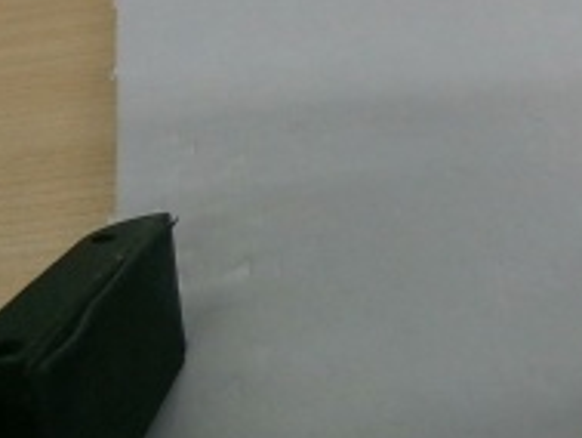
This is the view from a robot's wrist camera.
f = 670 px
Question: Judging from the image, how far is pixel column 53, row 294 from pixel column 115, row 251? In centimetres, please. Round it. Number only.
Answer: 1

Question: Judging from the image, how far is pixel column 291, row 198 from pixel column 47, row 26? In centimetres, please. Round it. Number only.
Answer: 9

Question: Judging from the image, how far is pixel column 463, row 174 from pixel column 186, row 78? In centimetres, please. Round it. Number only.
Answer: 6

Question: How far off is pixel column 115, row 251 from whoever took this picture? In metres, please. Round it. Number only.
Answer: 0.08

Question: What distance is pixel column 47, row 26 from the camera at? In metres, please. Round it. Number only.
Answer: 0.18

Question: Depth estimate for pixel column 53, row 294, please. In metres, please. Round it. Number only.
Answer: 0.07

